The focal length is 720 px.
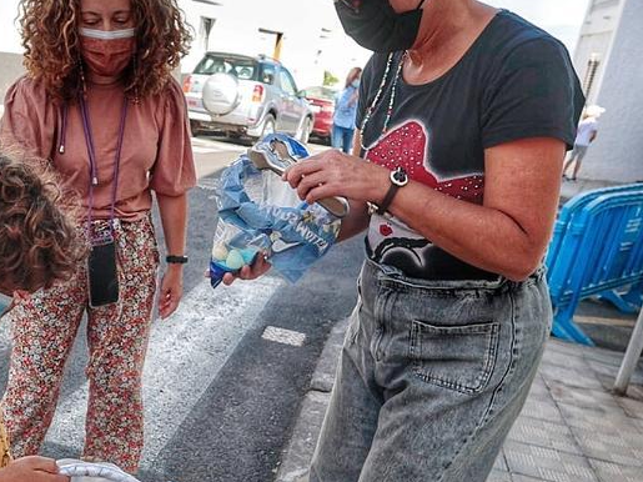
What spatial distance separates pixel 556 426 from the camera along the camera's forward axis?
15.0ft

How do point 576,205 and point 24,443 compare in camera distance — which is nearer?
point 24,443

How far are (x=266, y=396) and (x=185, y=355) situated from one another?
0.68 metres

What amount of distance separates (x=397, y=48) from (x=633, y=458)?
3.33 meters

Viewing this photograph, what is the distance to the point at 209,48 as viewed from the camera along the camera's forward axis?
77.6ft

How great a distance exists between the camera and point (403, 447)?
72.6 inches

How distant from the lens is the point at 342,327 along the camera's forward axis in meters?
5.61

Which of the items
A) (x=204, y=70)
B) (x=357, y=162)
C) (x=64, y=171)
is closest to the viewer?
(x=357, y=162)

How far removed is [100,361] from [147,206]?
1.95ft

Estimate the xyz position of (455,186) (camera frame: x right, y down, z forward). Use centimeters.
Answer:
(29, -12, 174)

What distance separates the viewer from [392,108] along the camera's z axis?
193cm

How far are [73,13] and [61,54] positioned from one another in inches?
5.1

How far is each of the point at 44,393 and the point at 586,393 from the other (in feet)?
12.9

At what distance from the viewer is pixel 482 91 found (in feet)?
5.51

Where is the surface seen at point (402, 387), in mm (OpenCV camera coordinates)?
(199, 381, 1906)

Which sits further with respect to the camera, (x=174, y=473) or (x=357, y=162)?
(x=174, y=473)

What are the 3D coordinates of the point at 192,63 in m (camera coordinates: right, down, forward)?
(-3.89, -5.27, 21.61)

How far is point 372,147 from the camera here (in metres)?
1.95

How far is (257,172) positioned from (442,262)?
0.66 metres

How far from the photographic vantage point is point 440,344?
183 cm

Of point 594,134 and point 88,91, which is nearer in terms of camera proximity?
point 88,91

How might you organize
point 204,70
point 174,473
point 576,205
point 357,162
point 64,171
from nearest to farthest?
point 357,162 → point 64,171 → point 174,473 → point 576,205 → point 204,70

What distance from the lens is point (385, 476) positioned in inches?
73.5
